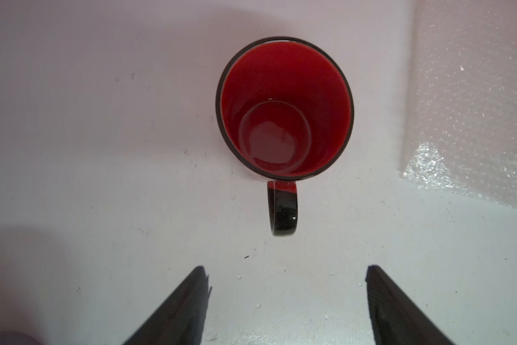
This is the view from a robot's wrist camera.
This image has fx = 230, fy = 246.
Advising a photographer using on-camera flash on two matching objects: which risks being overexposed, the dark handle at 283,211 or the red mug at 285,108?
The dark handle
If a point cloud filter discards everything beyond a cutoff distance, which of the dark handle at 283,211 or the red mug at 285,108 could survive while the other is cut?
The dark handle
